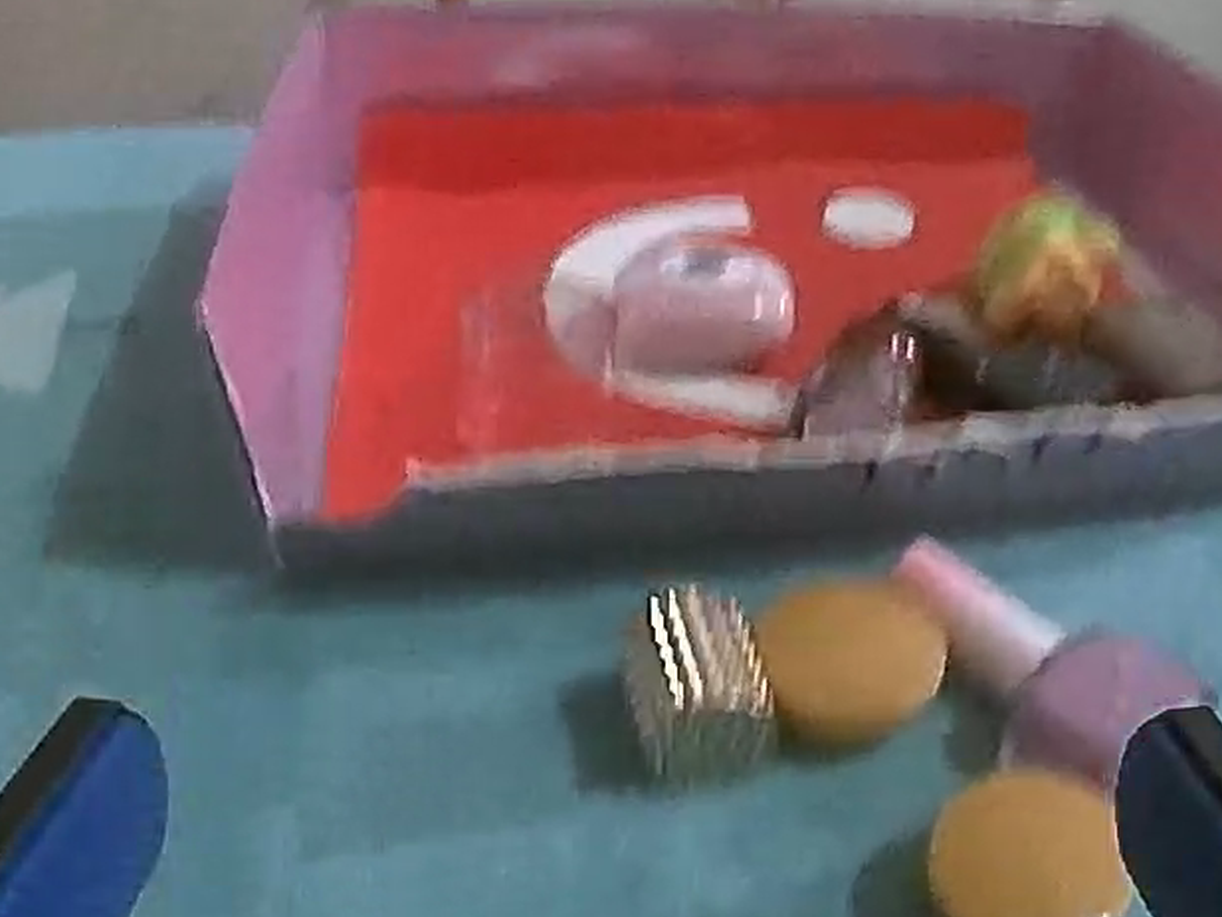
If the purple nail-polish bottle located at (x=1078, y=698) tows the gold studded cylinder located at (x=694, y=680) behind it, which way is the pair heading in the image, right or left?
right

Panning a tight window horizontally from the gold studded cylinder located at (x=694, y=680) toward the purple nail-polish bottle located at (x=1078, y=698): is that a pan to the left or right?
right

